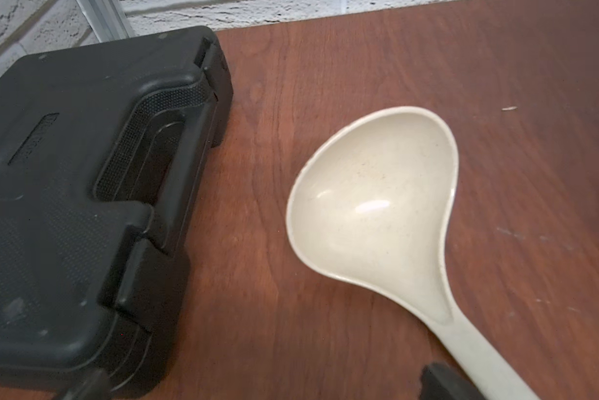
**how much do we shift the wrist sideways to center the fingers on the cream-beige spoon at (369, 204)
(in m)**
Looks like 0.056 meters to the right.

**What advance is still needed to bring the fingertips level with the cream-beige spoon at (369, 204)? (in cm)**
9.5 centimeters in the pointing direction.

